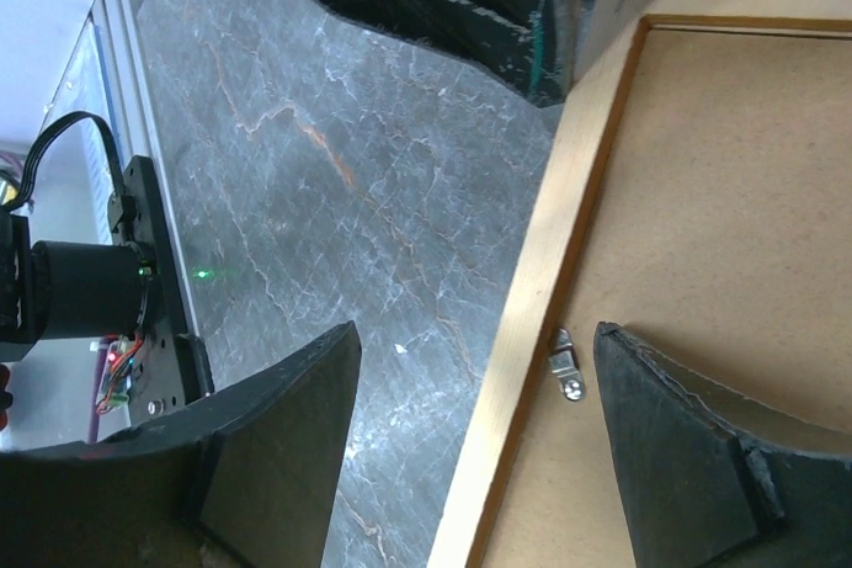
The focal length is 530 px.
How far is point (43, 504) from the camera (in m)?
0.05
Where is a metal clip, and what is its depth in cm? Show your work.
Position in the image: (565, 370)
Edge pixels: (555, 337), (575, 401)
Size in the image = sqrt((575 - 555)**2 + (401 - 337)**2) = 67 px
Actual size ~ 2.0 cm
Depth = focal length * actual size / size in the image = 530 * 2.0 / 67 = 15.8 cm
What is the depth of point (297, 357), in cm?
11.4
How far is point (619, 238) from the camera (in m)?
0.15
